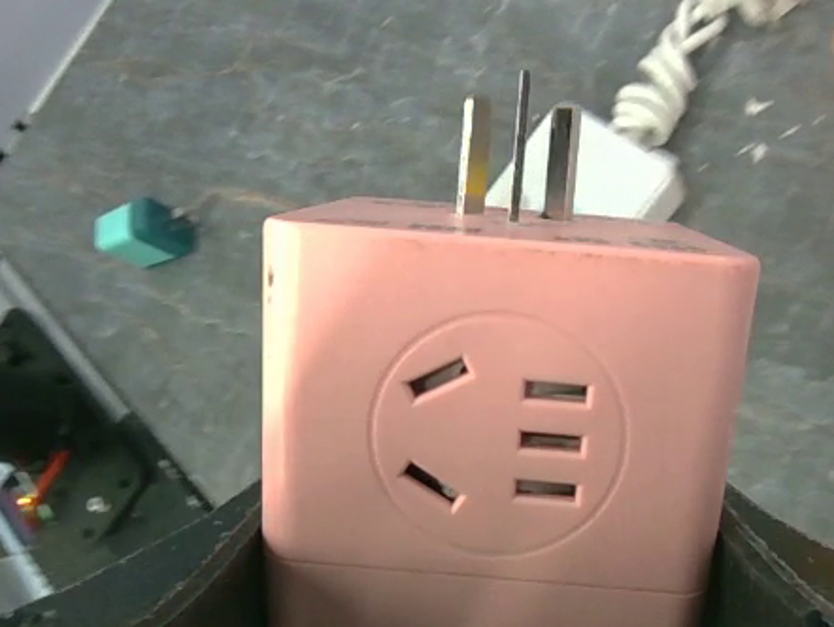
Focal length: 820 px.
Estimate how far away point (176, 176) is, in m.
0.561
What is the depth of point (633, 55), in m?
0.437
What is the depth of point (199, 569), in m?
0.092
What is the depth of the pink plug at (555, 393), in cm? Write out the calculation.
Real size: about 5.7 cm
Edges: (265, 370), (735, 408)
Size in the image = sqrt((735 - 265)^2 + (408 - 370)^2) = 472 px
Distance = focal length * real size / size in the image = 820 * 5.7 / 472 = 9.9 cm
